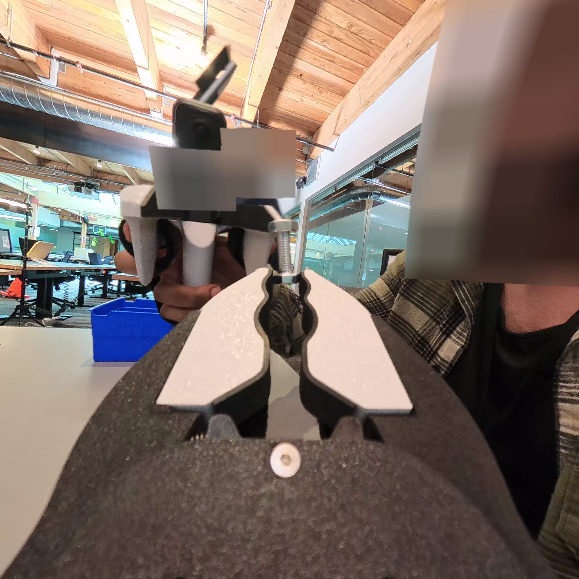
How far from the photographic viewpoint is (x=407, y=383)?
0.069 meters

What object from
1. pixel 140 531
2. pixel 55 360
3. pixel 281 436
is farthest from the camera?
pixel 55 360

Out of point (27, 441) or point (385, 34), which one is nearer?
point (27, 441)

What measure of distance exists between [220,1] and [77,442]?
139.29 inches

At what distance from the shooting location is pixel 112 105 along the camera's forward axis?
3121 millimetres

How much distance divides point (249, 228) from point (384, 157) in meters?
3.216

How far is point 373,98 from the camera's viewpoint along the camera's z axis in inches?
111.07

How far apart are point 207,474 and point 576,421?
32.6 centimetres

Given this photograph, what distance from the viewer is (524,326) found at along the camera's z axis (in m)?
0.266

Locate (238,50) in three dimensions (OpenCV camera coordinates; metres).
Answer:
(-0.569, -2.637, 2.733)

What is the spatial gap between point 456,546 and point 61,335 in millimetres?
822

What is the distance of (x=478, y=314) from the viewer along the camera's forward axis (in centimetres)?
30.4

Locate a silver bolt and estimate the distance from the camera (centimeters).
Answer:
[283, 251], 12.8 centimeters

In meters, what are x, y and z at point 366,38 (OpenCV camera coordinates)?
(0.768, -2.506, 2.481)

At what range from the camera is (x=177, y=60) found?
2.942 m

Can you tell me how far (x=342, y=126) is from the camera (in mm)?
3339

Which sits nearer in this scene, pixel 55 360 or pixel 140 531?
pixel 140 531

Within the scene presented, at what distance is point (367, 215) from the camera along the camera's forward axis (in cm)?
398.0
